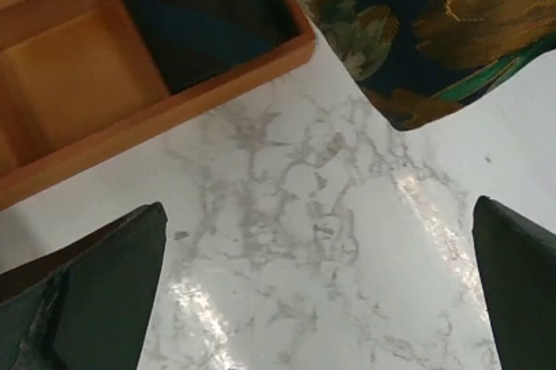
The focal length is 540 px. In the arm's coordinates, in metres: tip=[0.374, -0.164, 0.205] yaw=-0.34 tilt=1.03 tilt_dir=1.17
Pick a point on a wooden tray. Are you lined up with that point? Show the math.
Wooden tray: at (85, 148)
Spot straight below the gripper: (291, 222)
Error right in the picture ~ -0.111 m
Error up in the picture ~ 0.039 m
Picture right, in the arm's axes = (cos(yaw), sin(yaw)) = (cos(-0.34), sin(-0.34)) = (0.943, -0.333)
Picture up, in the arm's axes = (-sin(yaw), cos(yaw)) = (0.333, 0.943)
Move = error right * picture right + error up * picture up = -0.111 * (0.943, -0.333) + 0.039 * (0.333, 0.943) = (-0.092, 0.074) m
Goal = tip + move = (0.374, -0.164) + (-0.092, 0.074) = (0.282, -0.090) m
Distance to move = sqrt((-0.092)**2 + 0.074**2) = 0.118 m
Lined up (within 0.02 m)? 0.118 >= 0.02, so no
